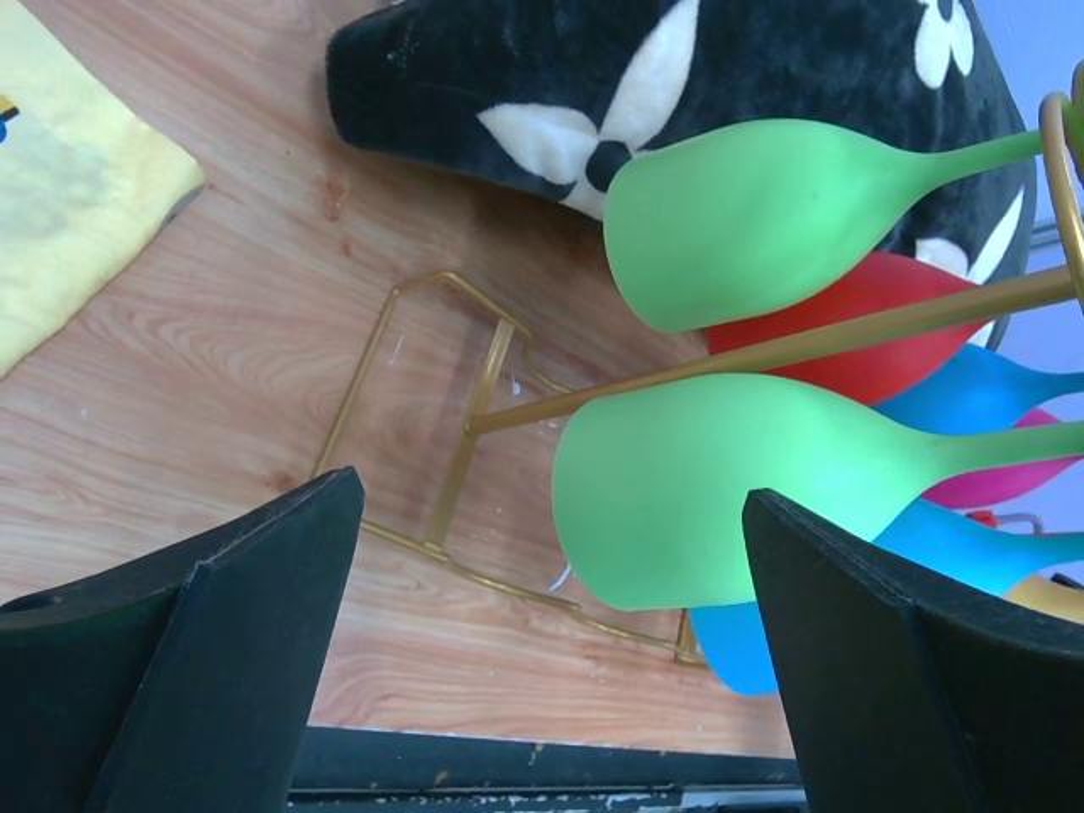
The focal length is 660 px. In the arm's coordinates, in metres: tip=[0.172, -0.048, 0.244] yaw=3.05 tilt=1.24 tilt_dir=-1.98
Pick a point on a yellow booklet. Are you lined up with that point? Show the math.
Yellow booklet: at (92, 182)
Going straight down, the gripper lands at: (224, 528)
Error right in the image ≈ -0.081 m
Error up in the image ≈ 0.150 m
Image right, in the arm's axes = (cos(yaw), sin(yaw)) = (cos(3.05), sin(3.05)) = (-0.996, 0.091)
Image up, in the arm's axes = (-sin(yaw), cos(yaw)) = (-0.091, -0.996)
Move = error right × image right + error up × image up = -0.081 × (-0.996, 0.091) + 0.150 × (-0.091, -0.996) = (0.067, -0.157) m
Target = tip + move = (0.172, -0.048) + (0.067, -0.157) = (0.239, -0.205) m
Length of the move = √(0.067² + (-0.157)²) = 0.171 m
Lined up (within 0.02 m)? 0.171 ≥ 0.02, so no
